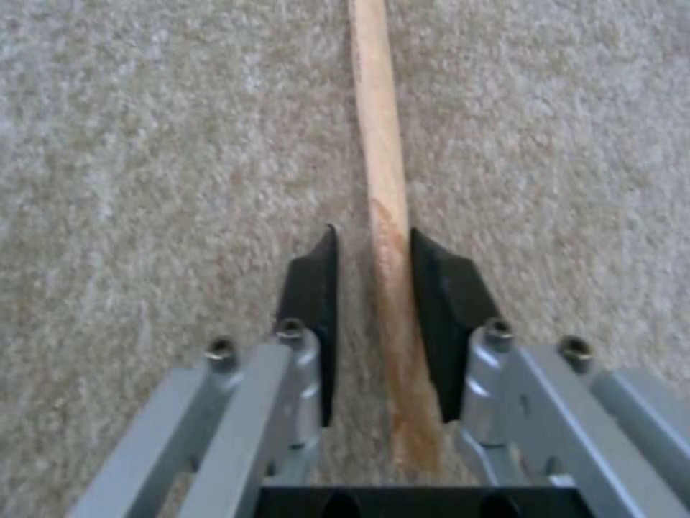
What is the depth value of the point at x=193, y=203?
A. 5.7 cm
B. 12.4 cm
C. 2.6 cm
B
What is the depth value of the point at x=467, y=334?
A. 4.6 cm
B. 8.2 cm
B
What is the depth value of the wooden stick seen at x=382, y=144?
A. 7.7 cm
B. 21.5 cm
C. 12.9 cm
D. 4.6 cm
C
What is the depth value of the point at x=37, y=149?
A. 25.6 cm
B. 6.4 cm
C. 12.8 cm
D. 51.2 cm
C
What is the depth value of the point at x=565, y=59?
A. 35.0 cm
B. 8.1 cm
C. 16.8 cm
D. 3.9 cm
C
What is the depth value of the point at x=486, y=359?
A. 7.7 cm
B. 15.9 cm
A
